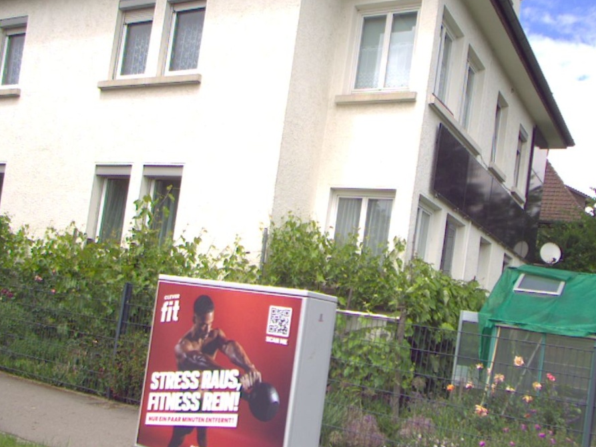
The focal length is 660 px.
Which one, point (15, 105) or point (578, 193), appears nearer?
point (15, 105)

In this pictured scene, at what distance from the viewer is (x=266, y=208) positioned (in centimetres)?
1068

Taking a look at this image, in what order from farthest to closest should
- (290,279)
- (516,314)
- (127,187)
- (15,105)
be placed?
(15,105), (127,187), (290,279), (516,314)

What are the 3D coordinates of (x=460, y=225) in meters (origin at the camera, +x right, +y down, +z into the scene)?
(3.30, 0.06, 13.37)

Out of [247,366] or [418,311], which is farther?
[418,311]

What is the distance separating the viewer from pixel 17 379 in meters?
8.10

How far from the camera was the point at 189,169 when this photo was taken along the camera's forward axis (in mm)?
11649

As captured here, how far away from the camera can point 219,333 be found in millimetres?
3679

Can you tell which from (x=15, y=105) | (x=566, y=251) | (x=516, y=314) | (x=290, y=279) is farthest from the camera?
(x=566, y=251)

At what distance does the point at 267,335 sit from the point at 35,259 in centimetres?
1065

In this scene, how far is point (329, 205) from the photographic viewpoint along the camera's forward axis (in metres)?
11.6

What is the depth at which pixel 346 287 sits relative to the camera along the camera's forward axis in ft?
34.9

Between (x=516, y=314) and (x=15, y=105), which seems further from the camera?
(x=15, y=105)

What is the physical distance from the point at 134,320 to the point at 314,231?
4.08 metres

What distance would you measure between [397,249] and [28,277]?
23.0 ft

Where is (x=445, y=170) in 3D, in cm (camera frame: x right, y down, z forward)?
(261, -88, 1174)

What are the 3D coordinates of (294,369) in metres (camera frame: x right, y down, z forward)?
(-0.02, 0.73, 3.35)

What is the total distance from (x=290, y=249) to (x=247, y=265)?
773 mm

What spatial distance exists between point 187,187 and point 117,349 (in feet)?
13.1

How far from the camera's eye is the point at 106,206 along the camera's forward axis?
1300 cm

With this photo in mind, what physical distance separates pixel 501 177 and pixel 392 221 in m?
5.08

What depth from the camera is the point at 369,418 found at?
699cm

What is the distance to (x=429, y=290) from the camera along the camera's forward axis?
35.2 ft
